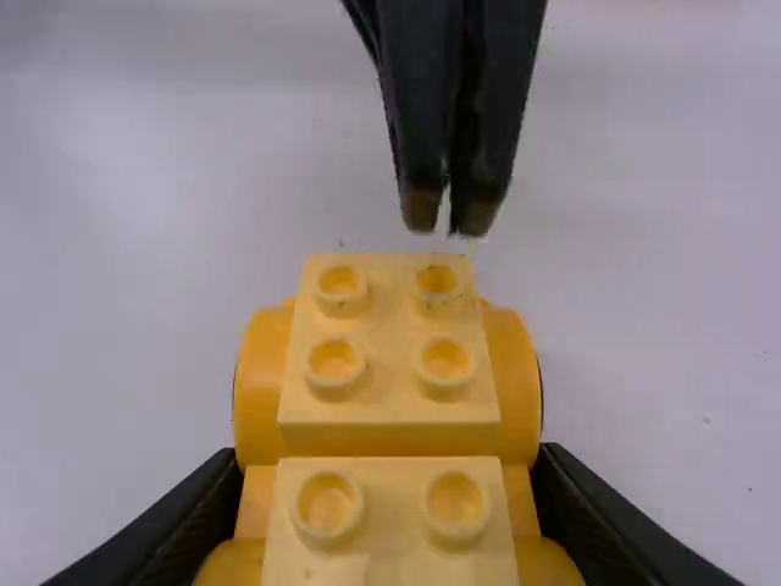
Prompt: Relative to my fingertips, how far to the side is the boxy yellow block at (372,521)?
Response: 0.003 m left

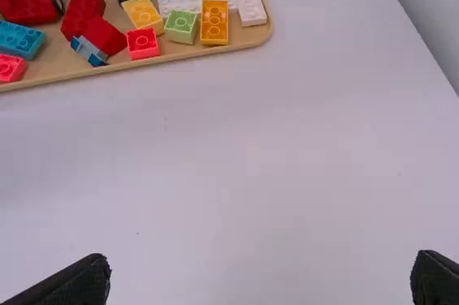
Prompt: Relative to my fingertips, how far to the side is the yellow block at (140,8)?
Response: 0.146 m left

